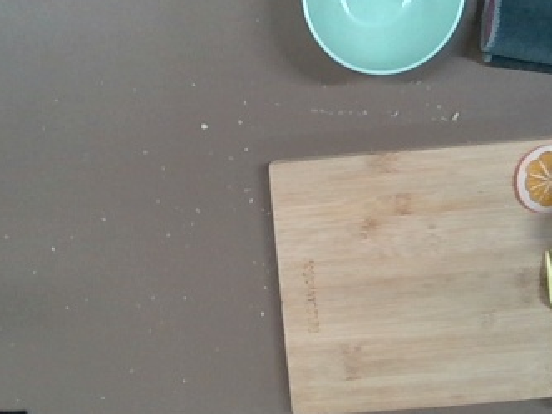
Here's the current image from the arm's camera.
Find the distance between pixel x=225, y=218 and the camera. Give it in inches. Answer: That's 22.1 inches.
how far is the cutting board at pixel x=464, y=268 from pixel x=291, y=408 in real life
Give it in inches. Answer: Somewhere around 7.9 inches.
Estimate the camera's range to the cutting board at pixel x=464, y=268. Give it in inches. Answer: It's 21.8 inches away.
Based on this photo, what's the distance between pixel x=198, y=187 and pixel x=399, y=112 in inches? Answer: The distance is about 7.2 inches.
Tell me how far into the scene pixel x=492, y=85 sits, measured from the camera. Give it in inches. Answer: Its depth is about 21.0 inches.
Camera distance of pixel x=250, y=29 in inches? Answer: The depth is 20.7 inches.
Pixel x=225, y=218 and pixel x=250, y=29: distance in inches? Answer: ~6.4 inches
